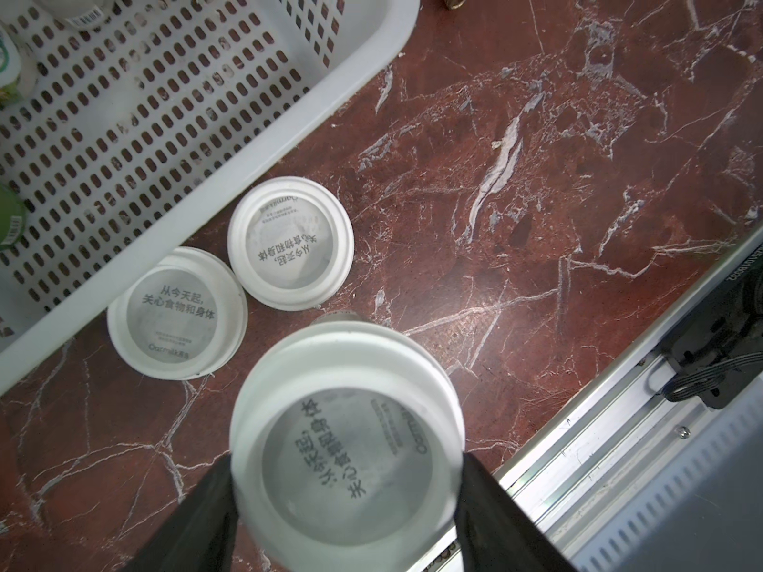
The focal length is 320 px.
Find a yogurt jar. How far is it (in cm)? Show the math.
Pixel: (349, 445)
Edge pixels: (229, 446), (464, 446)
Size in pixels = 464 − 229 = 235 px
Actual size ≈ 6.3 cm
Depth = focal length × actual size / size in pixels = 320 × 6.3 / 235 = 8.6 cm
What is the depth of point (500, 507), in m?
0.070
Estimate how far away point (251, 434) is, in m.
0.083
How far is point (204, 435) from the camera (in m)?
0.255
